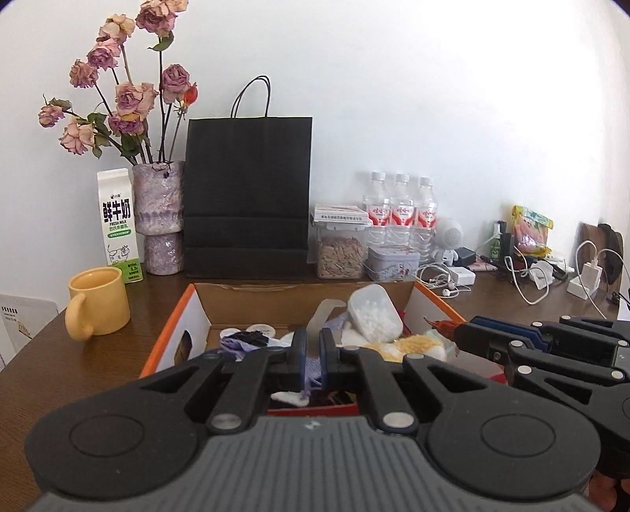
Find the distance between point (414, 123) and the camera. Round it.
Approx. 25 in
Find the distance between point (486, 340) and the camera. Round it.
Approx. 6 in
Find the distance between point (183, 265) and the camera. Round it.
Approx. 24 in
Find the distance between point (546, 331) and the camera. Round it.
Approx. 6 in
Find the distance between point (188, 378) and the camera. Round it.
Approx. 3 in
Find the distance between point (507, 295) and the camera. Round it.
Approx. 22 in
